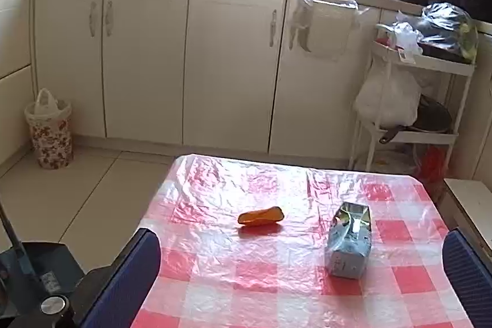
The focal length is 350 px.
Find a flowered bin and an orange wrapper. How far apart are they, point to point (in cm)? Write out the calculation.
Flowered bin: at (49, 133), depth ≈ 116.6 cm
Orange wrapper: at (261, 217), depth ≈ 51.8 cm
Difference in the image plane ≈ 96.8 cm
Depth difference = 116.6 − 51.8 = 64.8 cm
Total distance = √(difference in the image plane² + depth difference²) = √(96.8² + 64.8²) = 116.5 cm
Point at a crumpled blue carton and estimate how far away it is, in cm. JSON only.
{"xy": [349, 242], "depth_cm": 44.7}
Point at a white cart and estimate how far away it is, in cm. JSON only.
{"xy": [417, 105], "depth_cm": 118.1}
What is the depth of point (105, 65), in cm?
127.8
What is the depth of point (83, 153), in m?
1.385
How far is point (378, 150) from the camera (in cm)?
142.2
